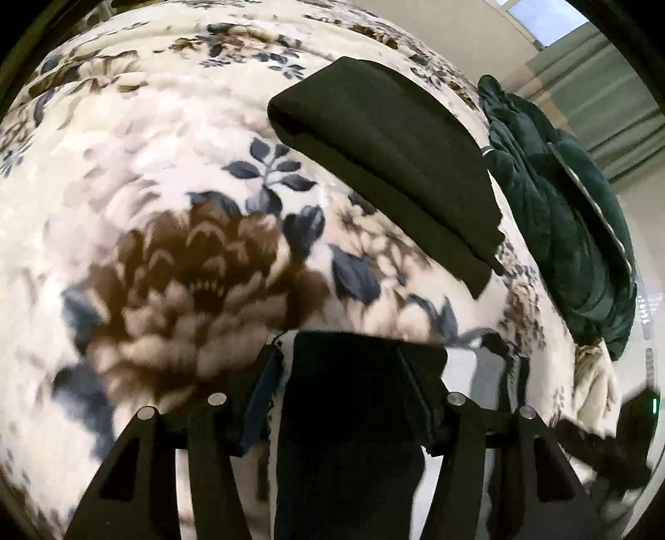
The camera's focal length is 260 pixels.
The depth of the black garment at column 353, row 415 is 0.123 m.
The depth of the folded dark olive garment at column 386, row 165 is 0.197 m.
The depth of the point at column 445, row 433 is 0.064 m.
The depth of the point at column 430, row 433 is 0.066 m.
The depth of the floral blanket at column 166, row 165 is 0.136 m.
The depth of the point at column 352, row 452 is 0.114 m.
